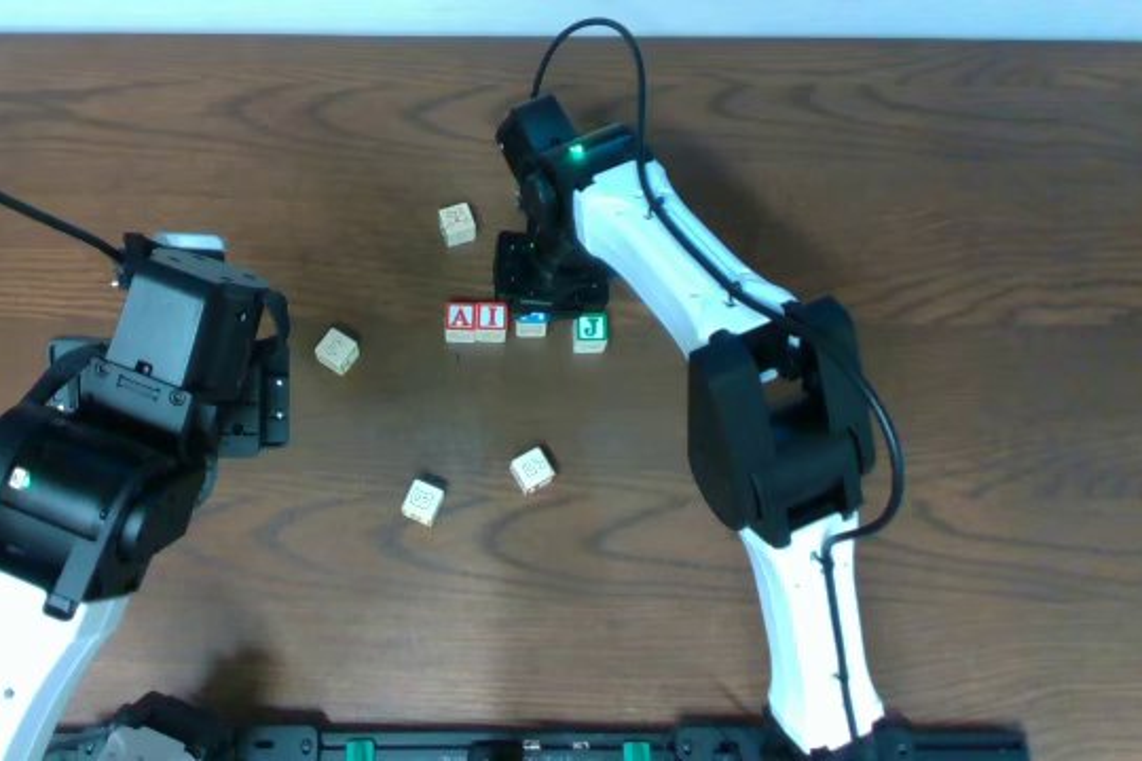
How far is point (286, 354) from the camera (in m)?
0.596
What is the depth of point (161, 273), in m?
0.428
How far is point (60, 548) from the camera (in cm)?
38.2
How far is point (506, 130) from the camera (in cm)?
78.6
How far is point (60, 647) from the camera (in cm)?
38.3
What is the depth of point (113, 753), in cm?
63.3
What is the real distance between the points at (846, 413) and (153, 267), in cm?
38.8
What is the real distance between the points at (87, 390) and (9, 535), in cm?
8.1
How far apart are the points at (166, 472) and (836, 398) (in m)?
0.369
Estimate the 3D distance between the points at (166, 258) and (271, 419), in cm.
17.2
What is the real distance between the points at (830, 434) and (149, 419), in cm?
37.8
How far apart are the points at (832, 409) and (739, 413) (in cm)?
6.1
